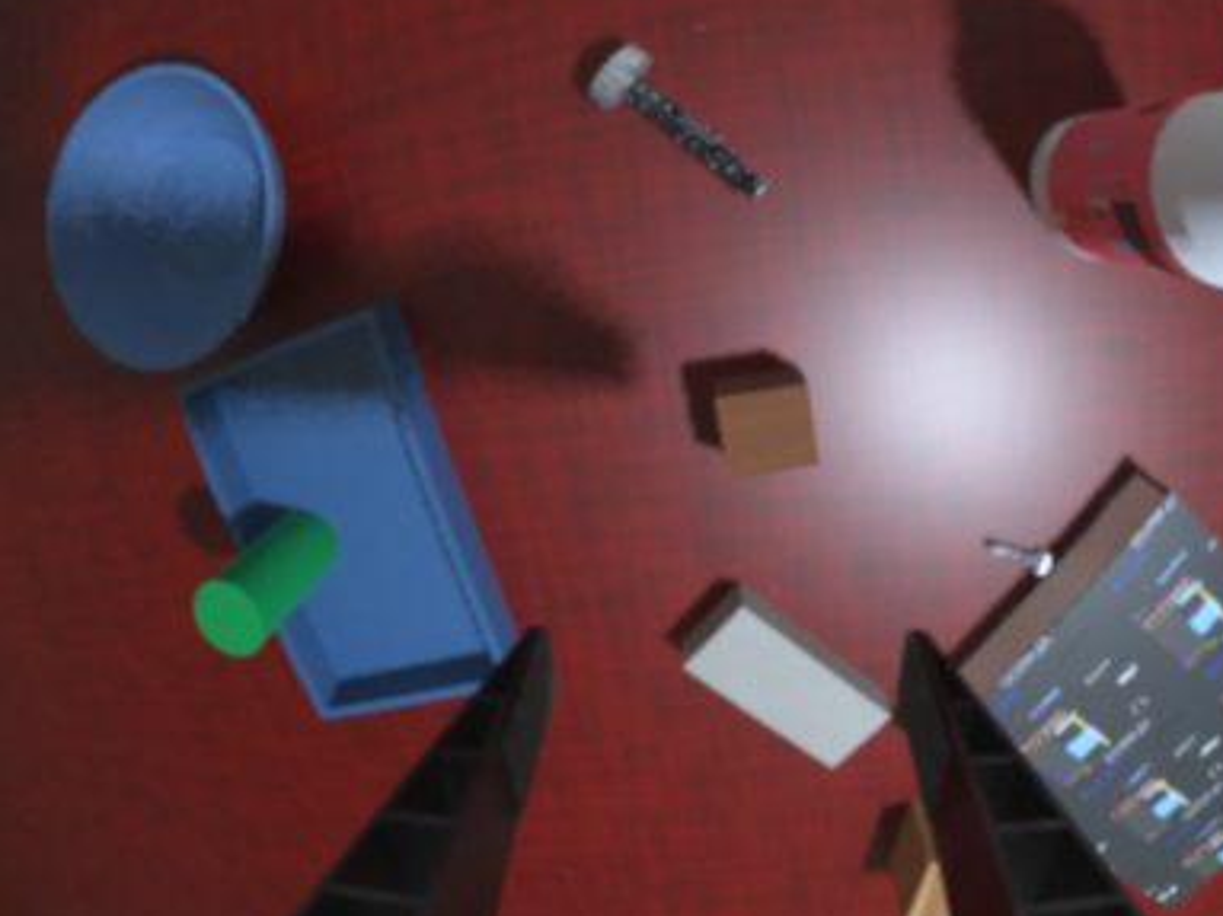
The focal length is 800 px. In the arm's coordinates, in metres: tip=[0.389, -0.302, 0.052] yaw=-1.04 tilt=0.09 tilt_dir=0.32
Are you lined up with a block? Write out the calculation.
Block: at (767, 422)
Going straight down, the gripper lands at: (721, 450)
Gap right in the image ≈ 0.016 m
Gap up in the image ≈ 0.019 m
Image right, in the arm's axes = (cos(yaw), sin(yaw)) = (cos(-1.04), sin(-1.04)) = (0.506, -0.862)
Image up, in the arm's axes = (-sin(yaw), cos(yaw)) = (0.862, 0.506)
Move = gap right × image right + gap up × image up = 0.016 × (0.506, -0.862) + 0.019 × (0.862, 0.506) = (0.024, -0.004) m
New position = tip + move = (0.389, -0.302) + (0.024, -0.004) = (0.413, -0.306) m
Length of the move = √(0.024² + (-0.004)²) = 0.024 m
Lined up (within 0.02 m)? 0.024 ≥ 0.02, so no
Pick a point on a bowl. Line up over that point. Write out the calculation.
Bowl: at (164, 218)
Going straight down, the gripper lands at: (721, 450)
Gap right in the image ≈ -0.229 m
Gap up in the image ≈ 0.107 m
Image right, in the arm's axes = (cos(yaw), sin(yaw)) = (cos(-1.04), sin(-1.04)) = (0.506, -0.862)
Image up, in the arm's axes = (-sin(yaw), cos(yaw)) = (0.862, 0.506)
Move = gap right × image right + gap up × image up = -0.229 × (0.506, -0.862) + 0.107 × (0.862, 0.506) = (-0.024, 0.252) m
New position = tip + move = (0.389, -0.302) + (-0.024, 0.252) = (0.365, -0.050) m
Length of the move = √((-0.024)² + 0.252²) = 0.253 m
Lined up to begin with (within 0.02 m)? 0.253 ≥ 0.02, so no
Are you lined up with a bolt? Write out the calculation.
Bolt: at (633, 87)
Going straight down, the gripper lands at: (721, 450)
Gap right in the image ≈ -0.030 m
Gap up in the image ≈ 0.133 m
Image right, in the arm's axes = (cos(yaw), sin(yaw)) = (cos(-1.04), sin(-1.04)) = (0.506, -0.862)
Image up, in the arm's axes = (-sin(yaw), cos(yaw)) = (0.862, 0.506)
Move = gap right × image right + gap up × image up = -0.030 × (0.506, -0.862) + 0.133 × (0.862, 0.506) = (0.099, 0.093) m
New position = tip + move = (0.389, -0.302) + (0.099, 0.093) = (0.488, -0.209) m
Length of the move = √(0.099² + 0.093²) = 0.136 m
Lined up (within 0.02 m)? 0.136 ≥ 0.02, so no
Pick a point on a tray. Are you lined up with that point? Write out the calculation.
Tray: at (372, 502)
Going straight down, the gripper lands at: (721, 450)
Gap right in the image ≈ -0.143 m
Gap up in the image ≈ -0.020 m
Image right, in the arm's axes = (cos(yaw), sin(yaw)) = (cos(-1.04), sin(-1.04)) = (0.506, -0.862)
Image up, in the arm's axes = (-sin(yaw), cos(yaw)) = (0.862, 0.506)
Move = gap right × image right + gap up × image up = -0.143 × (0.506, -0.862) + (-0.020) × (0.862, 0.506) = (-0.090, 0.113) m
New position = tip + move = (0.389, -0.302) + (-0.090, 0.113) = (0.299, -0.189) m
Length of the move = √((-0.090)² + 0.113²) = 0.144 m
Lined up (within 0.02 m)? 0.144 ≥ 0.02, so no
